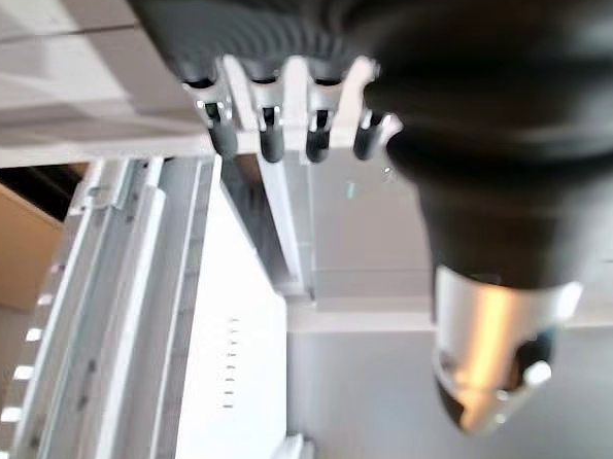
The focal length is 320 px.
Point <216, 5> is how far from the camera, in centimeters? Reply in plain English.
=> Looking through the camera, point <216, 5> is about 6.7 cm away.
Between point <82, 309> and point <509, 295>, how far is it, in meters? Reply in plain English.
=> Between point <509, 295> and point <82, 309>, the distance is 0.280 m.
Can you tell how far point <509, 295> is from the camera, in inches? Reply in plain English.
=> In this image, the depth of point <509, 295> is roughly 2.6 in.
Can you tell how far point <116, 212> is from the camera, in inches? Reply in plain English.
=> The camera sees point <116, 212> at a depth of 11.2 in.
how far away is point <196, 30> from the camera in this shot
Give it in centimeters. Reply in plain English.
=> The depth of point <196, 30> is 7.5 cm.
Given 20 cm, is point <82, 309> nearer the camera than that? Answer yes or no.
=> No.
